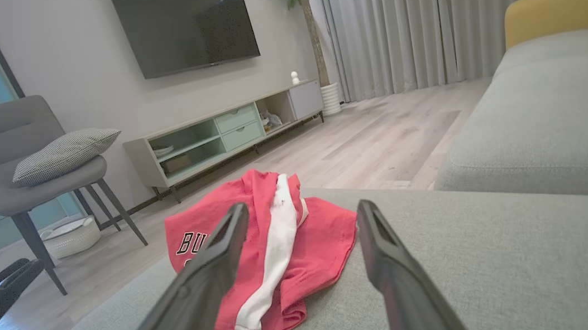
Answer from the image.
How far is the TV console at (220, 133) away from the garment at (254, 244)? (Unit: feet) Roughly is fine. 6
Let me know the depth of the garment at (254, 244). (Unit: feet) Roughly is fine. 1
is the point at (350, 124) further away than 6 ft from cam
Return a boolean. True
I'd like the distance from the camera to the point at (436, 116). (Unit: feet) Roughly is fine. 7
